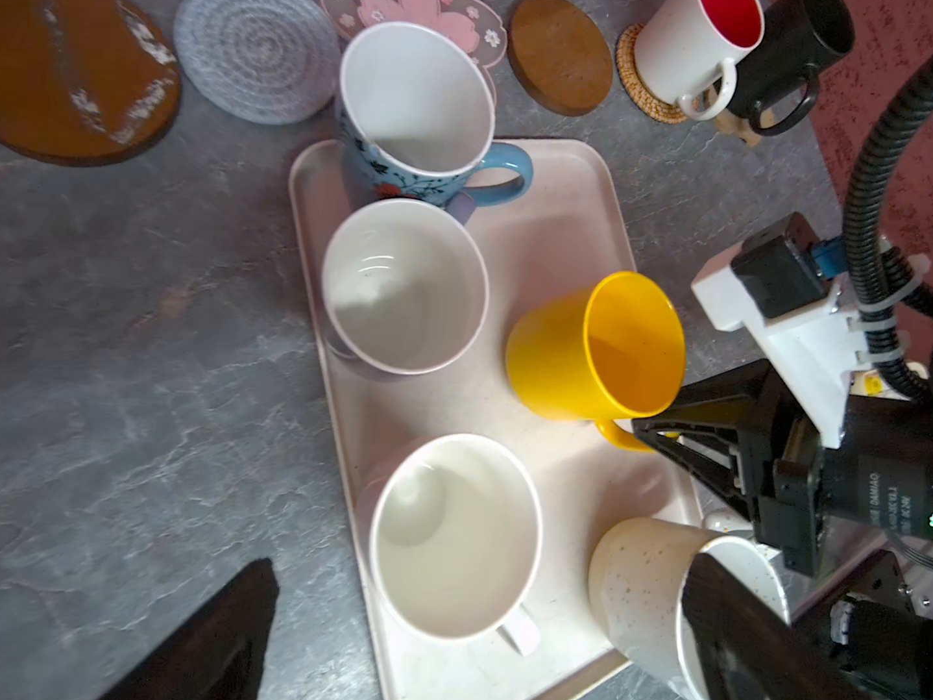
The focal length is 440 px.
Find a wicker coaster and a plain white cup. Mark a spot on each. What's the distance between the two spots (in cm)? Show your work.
Wicker coaster: pixel (659, 111), depth ≈ 44.8 cm
Plain white cup: pixel (451, 525), depth ≈ 27.9 cm
Gap in the image plane ≈ 38.4 cm
Depth gap = 44.8 - 27.9 = 16.9 cm
Total distance = √(gap in the image plane² + depth gap²) = √(38.4² + 16.9²) = 42.0 cm
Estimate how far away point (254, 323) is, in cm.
27.5
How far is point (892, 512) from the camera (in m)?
0.191
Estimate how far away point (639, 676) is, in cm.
33.0
